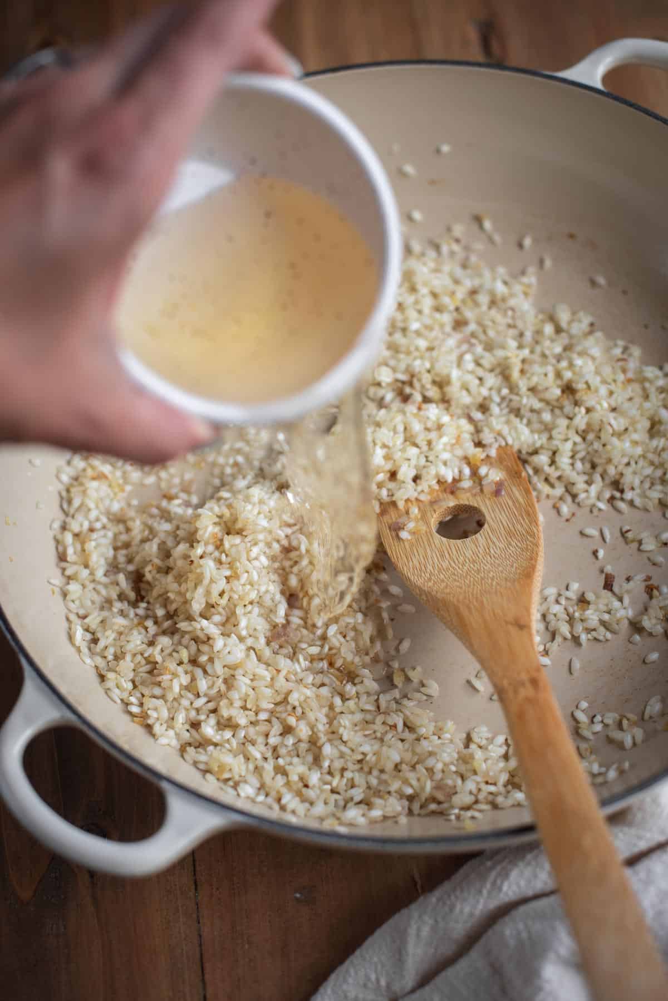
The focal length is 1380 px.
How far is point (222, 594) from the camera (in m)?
0.458
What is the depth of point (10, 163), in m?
0.315
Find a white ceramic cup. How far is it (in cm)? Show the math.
Pixel: (304, 160)
Opposite edges: (285, 421), (291, 82)
Size in the image = sqrt((291 - 285)^2 + (421 - 82)^2) = 339 px
Actual size ≈ 9.0 cm
Distance from the camera = focal length * actual size / size in the image = 1380 * 9.0 / 339 = 36.6 cm
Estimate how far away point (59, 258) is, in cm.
31.2
